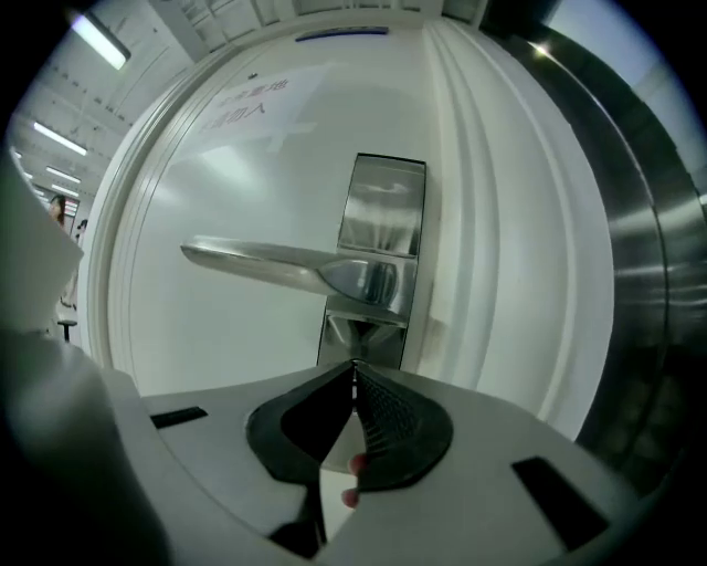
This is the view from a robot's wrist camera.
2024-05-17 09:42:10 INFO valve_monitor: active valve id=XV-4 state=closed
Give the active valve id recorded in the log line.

The active valve id is XV-4.

Which one is less deep in the scene, the lock plate located at (387,199) or the handle located at (276,262)? Reply in plain English.

Pretty sure it's the handle.

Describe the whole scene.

A wide-angle view shows a pale door with a silver lever handle on a tall metal plate, and faint reddish characters on the upper part. A light-coloured gripper with black fingertips reaches in from the bottom, and a shiny dark metallic surface curves along the right side. On the left, a bright room with long ceiling lights is visible.

Estimate the true distance between the point at (472,300) and the lock plate located at (387,199). Reply in plain English.

Straight line: 4.1 inches.

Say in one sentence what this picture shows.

A gripper with dark fingertips is in front of a white door that has a shiny metal lever handle.

how about the point at (472,300), is it farther than 9.5 inches from the camera
Reply YES or NO.

NO

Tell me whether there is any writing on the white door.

Yes, there is.

closer one? the point at (368,320) / the point at (358,163)
Reply in plain English.

The point at (368,320).

